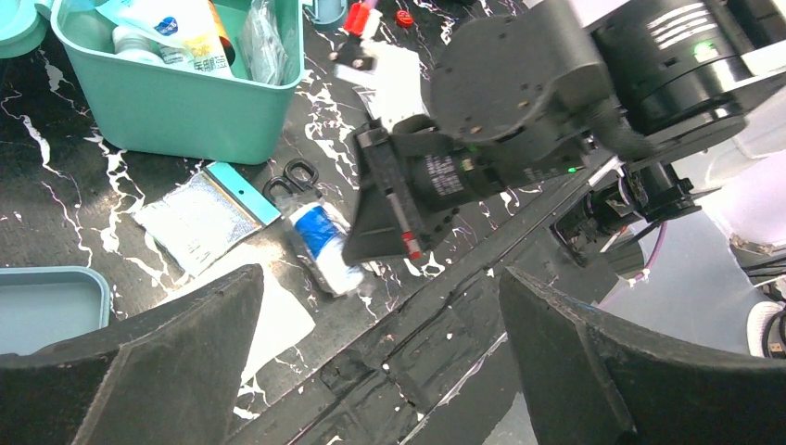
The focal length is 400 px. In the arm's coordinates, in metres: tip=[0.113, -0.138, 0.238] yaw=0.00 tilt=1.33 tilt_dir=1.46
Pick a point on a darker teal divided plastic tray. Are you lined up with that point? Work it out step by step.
Darker teal divided plastic tray: pixel (56, 298)
Spot straight below the gripper: (273, 348)
Gap right in the picture ≈ -0.160 m
Gap up in the picture ≈ 0.026 m
Picture right, in the arm's axes = (cos(yaw), sin(yaw)) = (cos(0.00), sin(0.00)) = (1.000, 0.000)
Picture up, in the arm's axes = (-sin(yaw), cos(yaw)) = (0.000, 1.000)
Move = gap right × picture right + gap up × picture up = -0.160 × (1.000, 0.000) + 0.026 × (0.000, 1.000) = (-0.160, 0.026) m
Goal = tip + move = (0.113, -0.138) + (-0.160, 0.026) = (-0.047, -0.112) m
Distance to move = √((-0.160)² + 0.026²) = 0.162 m
Lined up (within 0.02 m)? 0.162 ≥ 0.02, so no
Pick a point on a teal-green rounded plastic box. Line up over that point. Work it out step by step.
Teal-green rounded plastic box: pixel (172, 111)
Spot straight below the gripper: (273, 348)
Gap right in the picture ≈ -0.107 m
Gap up in the picture ≈ 0.157 m
Picture right, in the arm's axes = (cos(yaw), sin(yaw)) = (cos(0.00), sin(0.00)) = (1.000, 0.000)
Picture up, in the arm's axes = (-sin(yaw), cos(yaw)) = (0.000, 1.000)
Move = gap right × picture right + gap up × picture up = -0.107 × (1.000, 0.000) + 0.157 × (0.000, 1.000) = (-0.107, 0.157) m
Goal = tip + move = (0.113, -0.138) + (-0.107, 0.157) = (0.006, 0.019) m
Distance to move = √((-0.107)² + 0.157²) = 0.190 m
Lined up before the move (within 0.02 m)? 0.190 ≥ 0.02, so no
